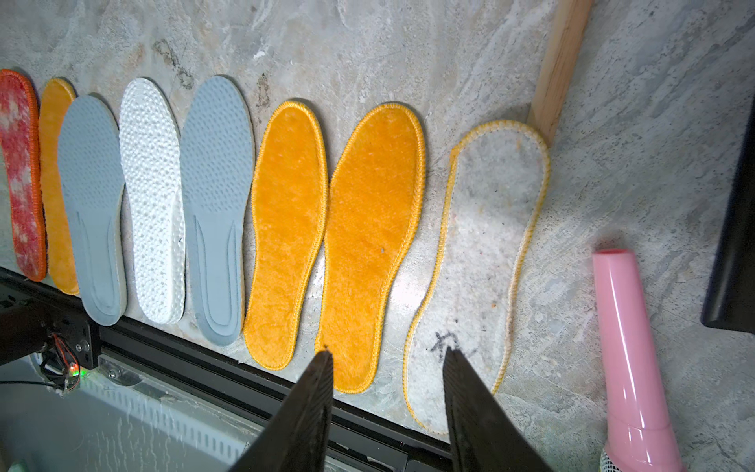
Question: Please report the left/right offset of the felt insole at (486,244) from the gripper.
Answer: From here, 76 millimeters to the right.

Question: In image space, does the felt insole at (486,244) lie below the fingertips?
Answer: No.

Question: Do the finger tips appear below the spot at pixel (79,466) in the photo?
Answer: No.

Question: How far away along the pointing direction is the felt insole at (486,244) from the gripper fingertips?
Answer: Estimated 114 millimeters.

